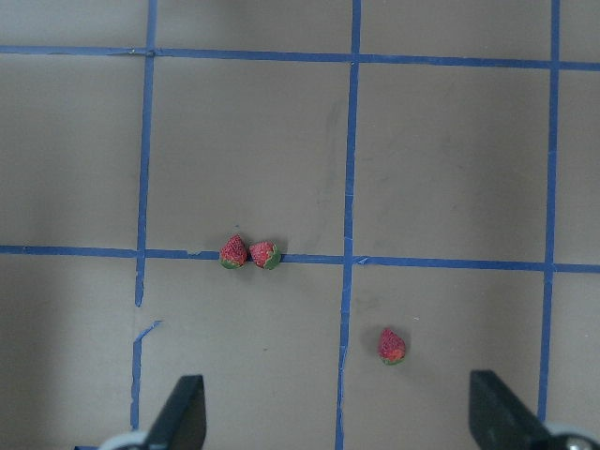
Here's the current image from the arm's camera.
[request] Is the strawberry at pixel x=232, y=255 more than 5 cm wide, edge to edge?
[reply] No
